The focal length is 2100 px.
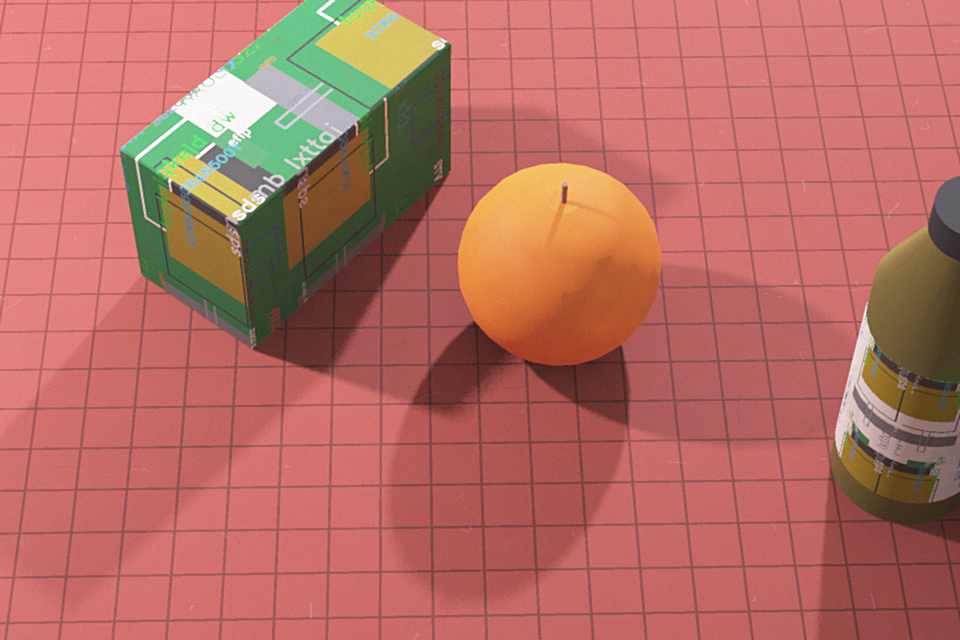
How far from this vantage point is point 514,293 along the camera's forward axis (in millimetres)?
823

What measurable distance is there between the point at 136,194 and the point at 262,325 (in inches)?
2.94

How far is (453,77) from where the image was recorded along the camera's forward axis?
979 mm

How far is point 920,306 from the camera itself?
741 mm

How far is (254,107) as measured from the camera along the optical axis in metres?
0.854

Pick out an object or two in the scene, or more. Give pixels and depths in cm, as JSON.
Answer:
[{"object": "box", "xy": [289, 161], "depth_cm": 83.6}]

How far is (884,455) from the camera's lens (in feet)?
2.620

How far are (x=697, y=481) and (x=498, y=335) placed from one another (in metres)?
0.099

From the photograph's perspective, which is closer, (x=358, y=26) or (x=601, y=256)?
(x=601, y=256)

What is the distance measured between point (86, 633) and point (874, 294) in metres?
0.319

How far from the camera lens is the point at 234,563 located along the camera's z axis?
0.811 metres

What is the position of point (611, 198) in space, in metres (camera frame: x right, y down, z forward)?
(0.052, -0.048, 0.834)

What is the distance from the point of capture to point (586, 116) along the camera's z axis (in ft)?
3.162

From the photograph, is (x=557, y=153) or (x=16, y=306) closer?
(x=16, y=306)

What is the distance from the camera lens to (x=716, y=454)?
0.846 m

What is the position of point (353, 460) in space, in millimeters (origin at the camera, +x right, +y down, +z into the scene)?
(-51, 56, 842)

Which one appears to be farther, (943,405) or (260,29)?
(260,29)

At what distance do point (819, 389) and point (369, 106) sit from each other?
21.9 cm
